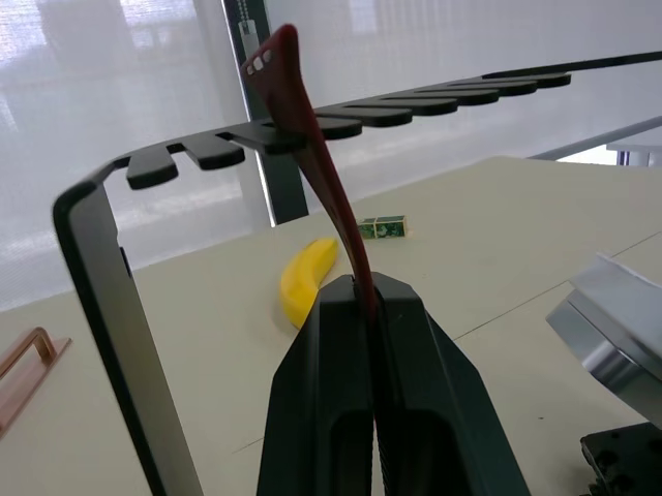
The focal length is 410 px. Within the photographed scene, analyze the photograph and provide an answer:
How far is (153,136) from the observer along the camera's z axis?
633 mm

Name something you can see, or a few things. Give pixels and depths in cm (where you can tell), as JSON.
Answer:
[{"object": "black stand", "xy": [103, 270]}, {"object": "dark red strap", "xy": [309, 135], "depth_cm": 6.4}]

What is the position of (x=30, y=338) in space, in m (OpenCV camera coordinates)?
(-0.274, 0.084, 0.367)

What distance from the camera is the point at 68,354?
1.265ft

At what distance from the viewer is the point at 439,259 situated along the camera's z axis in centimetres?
42.9

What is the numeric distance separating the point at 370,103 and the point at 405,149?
2.470ft

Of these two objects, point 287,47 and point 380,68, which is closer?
point 287,47

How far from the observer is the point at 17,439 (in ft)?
0.923

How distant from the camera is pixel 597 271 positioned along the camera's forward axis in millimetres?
123

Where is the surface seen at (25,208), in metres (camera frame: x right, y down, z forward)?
(-0.454, -0.057, 0.597)

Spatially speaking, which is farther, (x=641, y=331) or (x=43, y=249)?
(x=43, y=249)

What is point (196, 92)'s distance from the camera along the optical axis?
0.642 m

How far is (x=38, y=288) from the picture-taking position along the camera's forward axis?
621 millimetres

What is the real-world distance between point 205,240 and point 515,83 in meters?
0.683

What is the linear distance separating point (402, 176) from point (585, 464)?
0.660 metres

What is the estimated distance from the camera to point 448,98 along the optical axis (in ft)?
0.236

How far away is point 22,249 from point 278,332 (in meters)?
0.490

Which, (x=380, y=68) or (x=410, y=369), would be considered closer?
(x=410, y=369)
